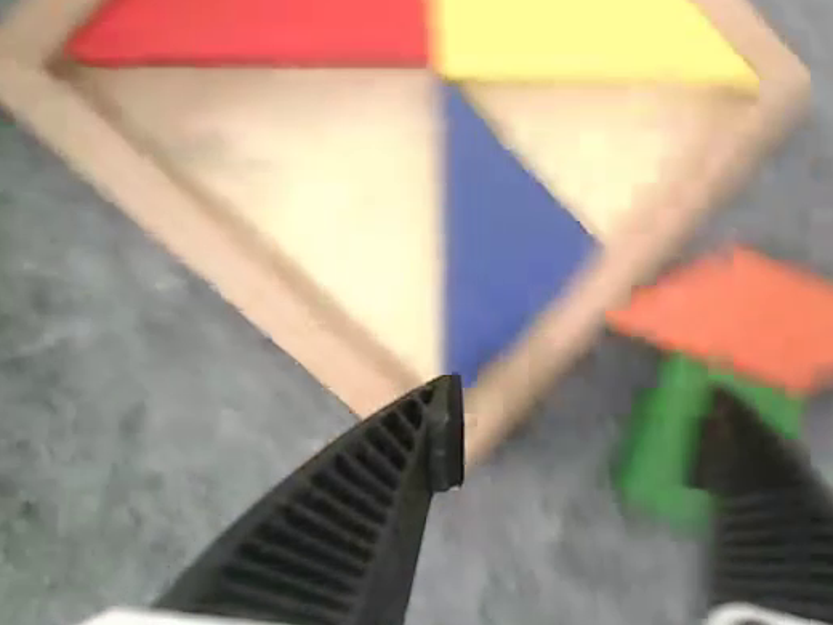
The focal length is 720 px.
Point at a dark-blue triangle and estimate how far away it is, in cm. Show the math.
Position in the image: (515, 244)
Endpoints: (446, 233), (588, 233)
Span in the image = 588 - 446 = 142 px
Physical span ≈ 3.1 cm
Depth = focal length · physical span / span in the image = 720 · 3.1 / 142 = 15.7 cm
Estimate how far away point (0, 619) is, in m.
0.15
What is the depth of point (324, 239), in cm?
15.3
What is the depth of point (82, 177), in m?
0.14
